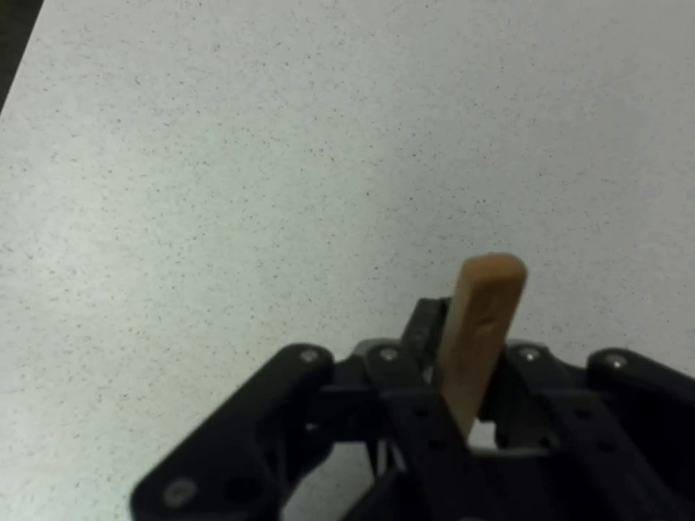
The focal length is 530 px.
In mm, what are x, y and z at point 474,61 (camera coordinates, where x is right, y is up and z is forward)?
(105, 165, 443)

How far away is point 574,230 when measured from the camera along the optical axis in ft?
1.418

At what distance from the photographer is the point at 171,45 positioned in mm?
373

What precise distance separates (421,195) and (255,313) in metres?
0.153

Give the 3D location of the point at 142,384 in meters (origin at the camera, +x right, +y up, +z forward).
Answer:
(-0.125, -0.075, 0.320)

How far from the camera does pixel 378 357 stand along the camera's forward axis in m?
0.127

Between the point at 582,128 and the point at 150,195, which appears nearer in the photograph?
the point at 150,195

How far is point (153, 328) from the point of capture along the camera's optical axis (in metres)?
0.329

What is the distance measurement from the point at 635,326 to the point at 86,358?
1.305 feet

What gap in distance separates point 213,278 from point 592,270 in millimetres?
294

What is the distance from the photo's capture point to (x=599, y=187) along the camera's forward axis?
1.476 feet

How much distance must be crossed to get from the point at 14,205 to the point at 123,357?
0.378ft

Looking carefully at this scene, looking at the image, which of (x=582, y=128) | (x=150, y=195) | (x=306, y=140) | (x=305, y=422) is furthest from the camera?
(x=582, y=128)

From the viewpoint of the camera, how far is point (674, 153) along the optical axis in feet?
1.580

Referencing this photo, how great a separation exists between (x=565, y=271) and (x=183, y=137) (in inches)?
11.94

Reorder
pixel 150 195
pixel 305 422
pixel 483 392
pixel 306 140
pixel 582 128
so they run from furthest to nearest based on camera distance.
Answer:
pixel 582 128 → pixel 306 140 → pixel 150 195 → pixel 483 392 → pixel 305 422

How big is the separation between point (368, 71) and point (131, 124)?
18.0 centimetres

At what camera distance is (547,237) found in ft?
1.391

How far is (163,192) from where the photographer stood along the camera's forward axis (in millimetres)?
349

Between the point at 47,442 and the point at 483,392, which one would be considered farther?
the point at 47,442

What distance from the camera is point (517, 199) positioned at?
1.394ft

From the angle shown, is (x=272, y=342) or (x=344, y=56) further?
(x=344, y=56)

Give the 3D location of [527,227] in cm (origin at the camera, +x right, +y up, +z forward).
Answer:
(14.1, 2.6, 42.1)
